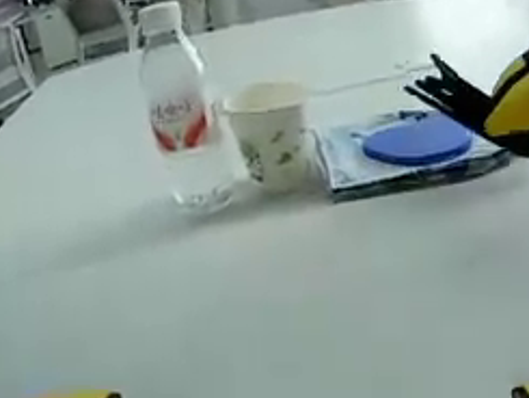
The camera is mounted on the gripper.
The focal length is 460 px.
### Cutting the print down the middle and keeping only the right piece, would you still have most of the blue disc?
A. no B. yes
B. yes

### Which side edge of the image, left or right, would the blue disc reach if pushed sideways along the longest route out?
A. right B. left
B. left

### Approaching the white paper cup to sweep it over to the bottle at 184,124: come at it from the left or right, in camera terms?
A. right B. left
A. right

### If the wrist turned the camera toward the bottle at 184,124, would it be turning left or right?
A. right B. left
B. left

